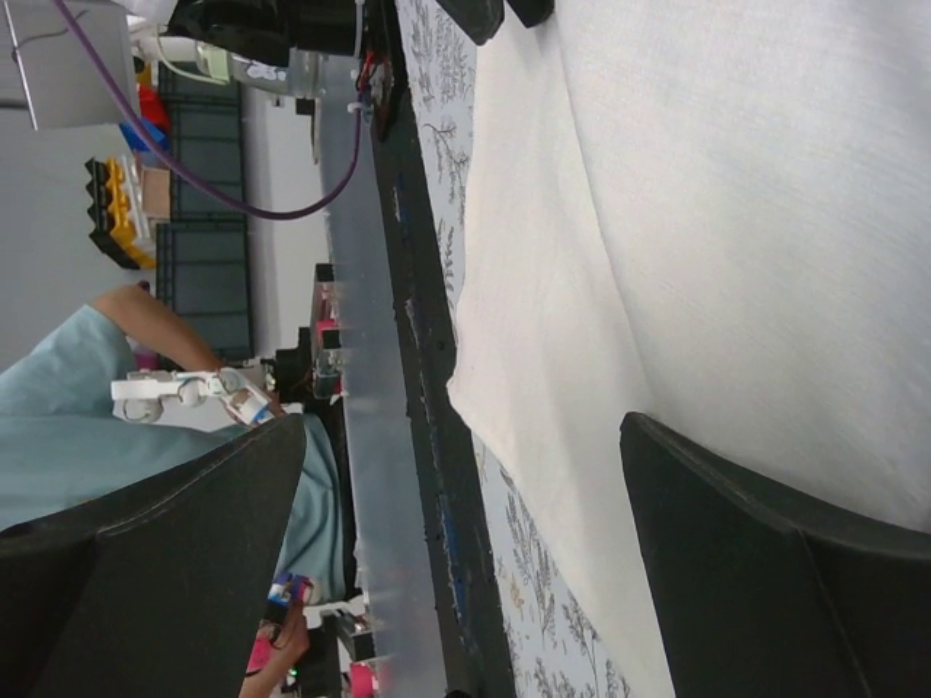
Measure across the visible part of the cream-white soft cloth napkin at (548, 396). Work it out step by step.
Actual size ≈ 22.2 cm
Endpoints: (475, 98), (613, 656)
Size in the image = sqrt((613 - 475)^2 + (656 - 98)^2) = 575 px
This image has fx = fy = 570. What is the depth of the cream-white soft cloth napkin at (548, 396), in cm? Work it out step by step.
Depth = focal length * actual size / size in the image = 570 * 22.2 / 575 = 22.0 cm
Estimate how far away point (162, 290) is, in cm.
224.4
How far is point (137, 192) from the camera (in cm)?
231.0
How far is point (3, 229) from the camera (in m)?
2.29
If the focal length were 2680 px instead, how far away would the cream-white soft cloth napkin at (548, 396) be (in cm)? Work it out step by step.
Depth = focal length * actual size / size in the image = 2680 * 22.2 / 575 = 103.5 cm
